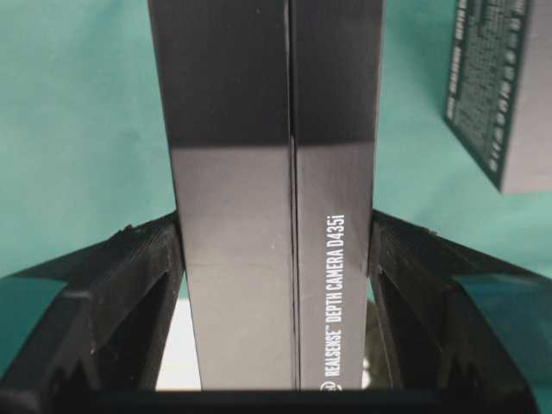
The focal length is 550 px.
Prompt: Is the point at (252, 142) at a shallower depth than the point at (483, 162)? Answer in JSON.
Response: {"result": true}

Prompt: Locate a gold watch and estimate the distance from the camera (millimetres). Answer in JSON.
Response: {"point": null, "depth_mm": null}

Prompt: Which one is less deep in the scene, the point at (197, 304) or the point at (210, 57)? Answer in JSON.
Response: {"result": "point at (210, 57)"}

